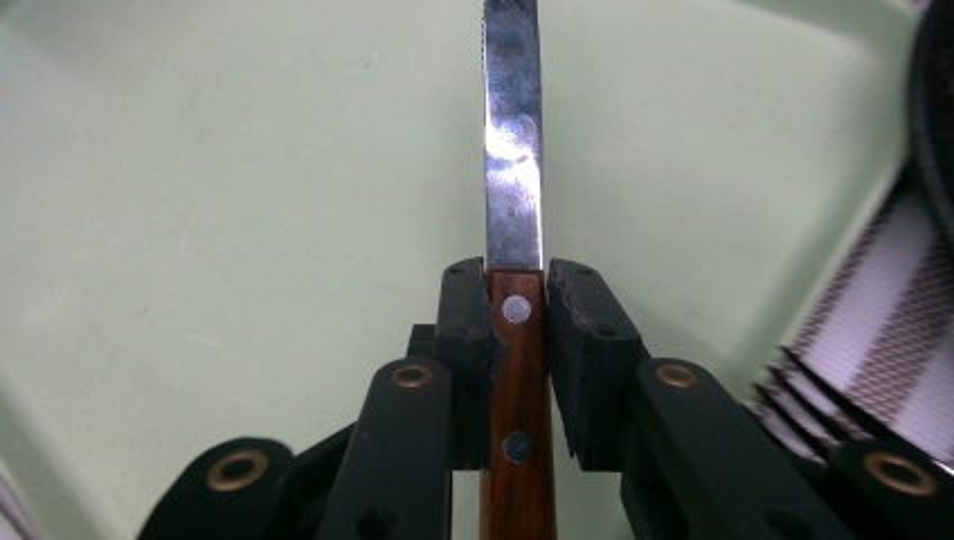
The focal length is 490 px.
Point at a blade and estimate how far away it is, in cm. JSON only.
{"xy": [511, 37], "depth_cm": 10.0}
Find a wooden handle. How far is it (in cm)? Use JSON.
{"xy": [518, 507], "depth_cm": 8.2}
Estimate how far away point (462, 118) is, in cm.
17.1
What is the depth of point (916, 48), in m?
0.121
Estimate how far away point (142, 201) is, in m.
0.189
